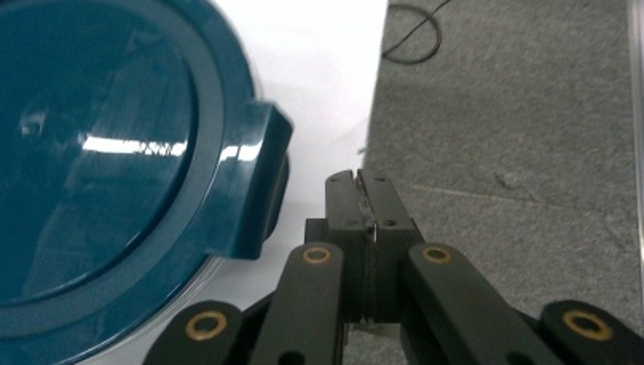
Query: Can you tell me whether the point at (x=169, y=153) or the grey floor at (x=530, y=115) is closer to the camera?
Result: The point at (x=169, y=153) is nearer.
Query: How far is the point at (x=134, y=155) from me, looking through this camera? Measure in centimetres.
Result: I'd say 10.9 cm.
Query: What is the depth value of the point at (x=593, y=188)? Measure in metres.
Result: Roughly 0.923 m.
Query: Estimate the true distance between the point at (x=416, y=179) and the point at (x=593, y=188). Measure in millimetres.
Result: About 478 mm, straight-line.
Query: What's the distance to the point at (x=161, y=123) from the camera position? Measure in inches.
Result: It's about 4.4 in away.
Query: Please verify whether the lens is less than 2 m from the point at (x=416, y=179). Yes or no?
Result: yes
